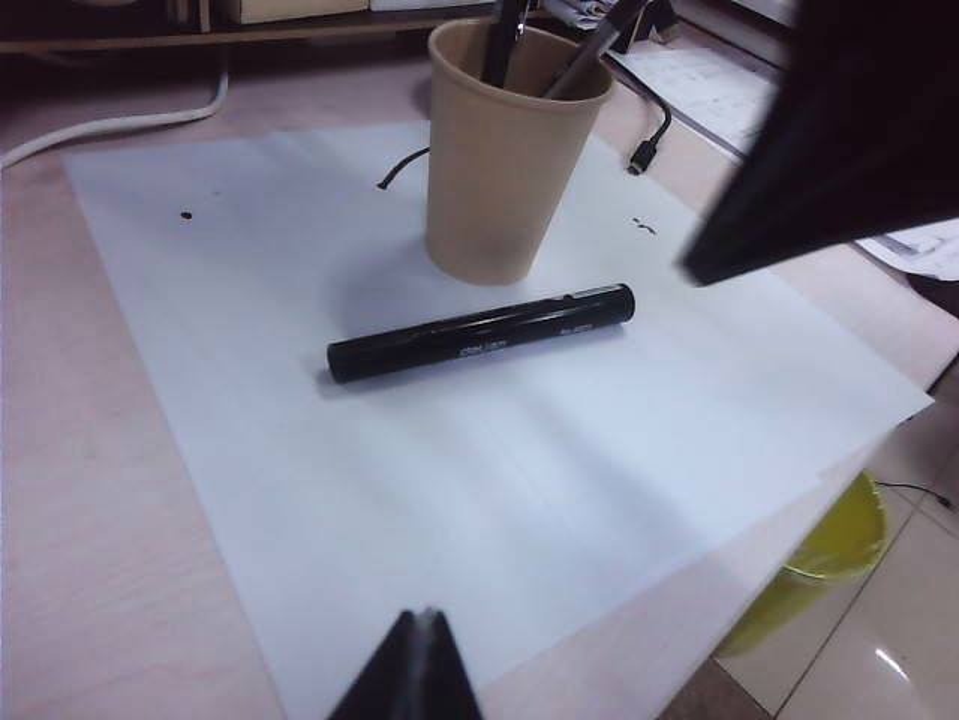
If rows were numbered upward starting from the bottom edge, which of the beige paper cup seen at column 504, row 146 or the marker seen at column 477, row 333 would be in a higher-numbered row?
the beige paper cup
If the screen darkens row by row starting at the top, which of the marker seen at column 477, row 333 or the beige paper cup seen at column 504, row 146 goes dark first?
the beige paper cup
